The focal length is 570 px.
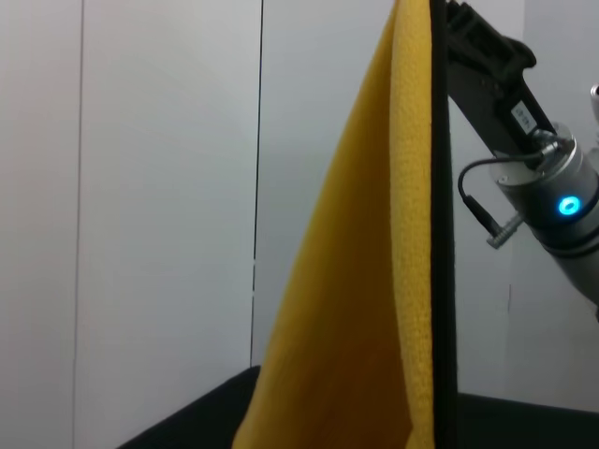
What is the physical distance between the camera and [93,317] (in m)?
0.55

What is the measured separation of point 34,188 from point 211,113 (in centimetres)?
33.0

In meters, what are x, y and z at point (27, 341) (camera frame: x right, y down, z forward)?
(-0.220, 0.096, 0.478)

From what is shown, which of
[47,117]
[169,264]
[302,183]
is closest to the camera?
[47,117]

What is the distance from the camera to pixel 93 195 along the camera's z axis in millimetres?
562

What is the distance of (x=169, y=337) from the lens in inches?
26.23

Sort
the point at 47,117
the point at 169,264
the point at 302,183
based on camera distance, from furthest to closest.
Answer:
the point at 302,183 > the point at 169,264 > the point at 47,117

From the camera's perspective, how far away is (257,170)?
2.959 ft

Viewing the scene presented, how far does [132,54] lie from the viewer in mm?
635

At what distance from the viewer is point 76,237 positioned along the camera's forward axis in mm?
538

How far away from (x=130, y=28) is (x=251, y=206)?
0.33 metres

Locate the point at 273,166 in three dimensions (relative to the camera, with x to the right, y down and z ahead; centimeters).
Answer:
(-3.1, -9.7, 89.9)

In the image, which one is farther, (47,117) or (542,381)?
(542,381)

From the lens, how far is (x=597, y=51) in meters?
0.82

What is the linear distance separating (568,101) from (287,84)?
415 mm

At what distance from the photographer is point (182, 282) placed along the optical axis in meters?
0.69

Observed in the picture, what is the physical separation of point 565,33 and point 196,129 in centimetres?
55.1

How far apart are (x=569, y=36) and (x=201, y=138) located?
550 millimetres

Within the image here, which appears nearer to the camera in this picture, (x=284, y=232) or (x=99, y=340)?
(x=99, y=340)

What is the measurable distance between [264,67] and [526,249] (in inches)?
19.08

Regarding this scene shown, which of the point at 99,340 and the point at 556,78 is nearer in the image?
the point at 99,340

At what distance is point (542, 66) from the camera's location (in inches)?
33.19

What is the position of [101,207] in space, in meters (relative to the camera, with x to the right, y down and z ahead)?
(-0.191, -0.020, 0.573)
